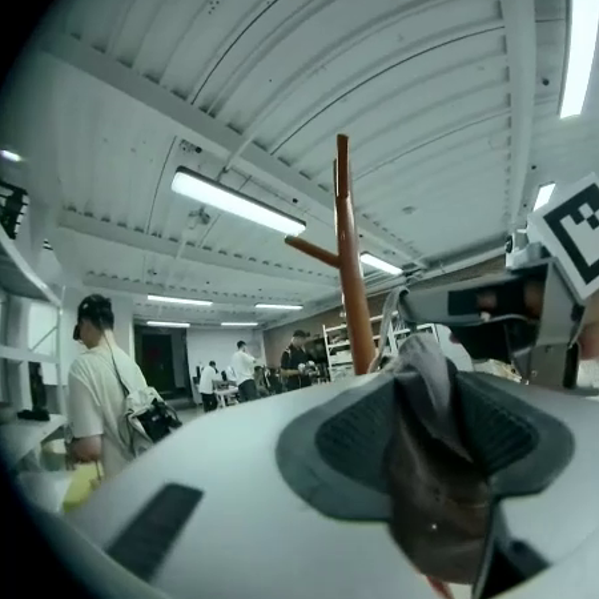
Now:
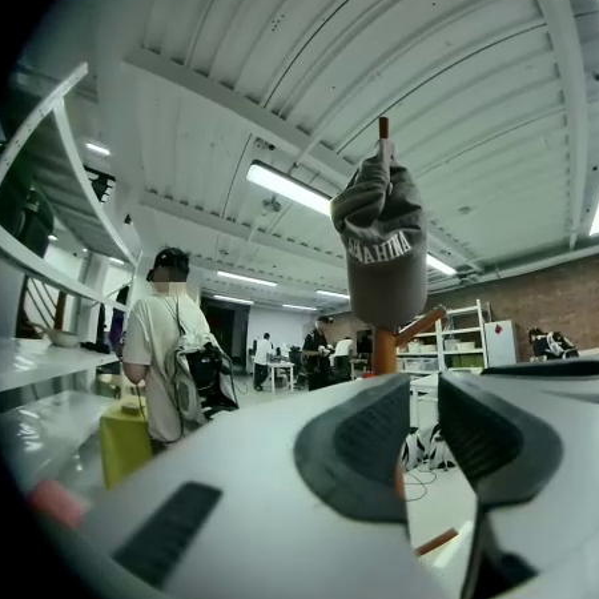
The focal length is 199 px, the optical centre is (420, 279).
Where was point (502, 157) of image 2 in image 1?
[446, 158]
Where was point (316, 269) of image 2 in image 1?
[252, 281]
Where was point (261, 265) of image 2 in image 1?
[193, 283]
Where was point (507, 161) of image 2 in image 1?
[451, 162]
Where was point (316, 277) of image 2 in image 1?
[253, 290]
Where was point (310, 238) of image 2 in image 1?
[244, 249]
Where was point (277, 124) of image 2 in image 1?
[206, 123]
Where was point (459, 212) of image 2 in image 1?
[403, 212]
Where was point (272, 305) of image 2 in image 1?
[209, 325]
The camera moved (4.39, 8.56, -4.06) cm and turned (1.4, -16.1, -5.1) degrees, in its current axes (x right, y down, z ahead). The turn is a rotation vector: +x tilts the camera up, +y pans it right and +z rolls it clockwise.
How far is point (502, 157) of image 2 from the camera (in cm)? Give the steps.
Match in image 1: (446, 158)
Lens distortion: too large to triangulate
Depth ≈ 164.4 cm
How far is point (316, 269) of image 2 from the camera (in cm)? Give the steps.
Match in image 1: (252, 281)
Lens distortion: too large to triangulate
Depth ≈ 366.1 cm
